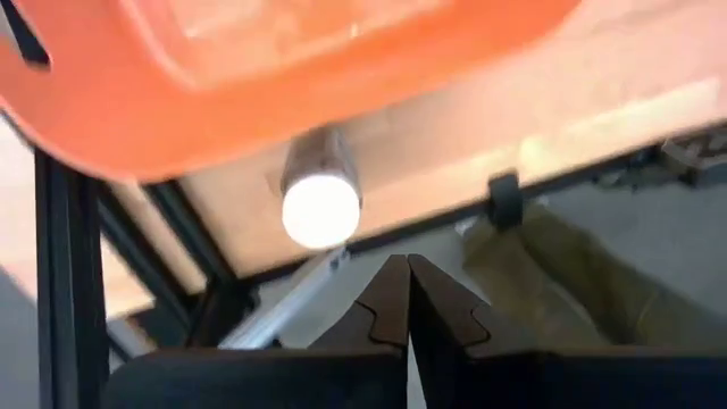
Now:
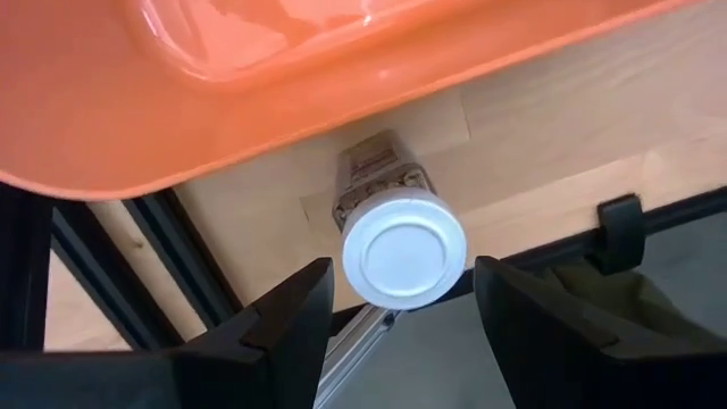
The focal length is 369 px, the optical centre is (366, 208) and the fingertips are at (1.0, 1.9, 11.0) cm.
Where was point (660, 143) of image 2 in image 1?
[530, 135]
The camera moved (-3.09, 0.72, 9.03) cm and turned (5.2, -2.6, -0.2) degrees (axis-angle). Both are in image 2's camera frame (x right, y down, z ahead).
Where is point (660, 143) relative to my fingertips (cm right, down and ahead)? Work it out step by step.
In image 1: (530, 135)
Lens distortion: small
With the camera's turn undone = (530, 135) rotated by (-5.2, 2.6, 0.2) degrees = (548, 169)
Shift in x = 548 - 660 = -112 px
Pixels from centre = 548 - 366 = 182 px
Depth = (focal length * move right - pixels from centre * move ahead) / shift = (369 * (-3.09) - 182 * 9.03) / (-112) = (-1140.21 - 1643.46) / (-112) = -2783.67 / (-112) = 24.9 cm
Right of the camera: about 20.1 cm
Down from the camera: about -4.4 cm
From the fingertips = (right, down, depth) - fingertips = (20.1, -4.4, 24.9) - (1.0, 1.9, 11.0) = (19.1, -6.3, 13.9) cm
Would closing now pinch that exact spot? no
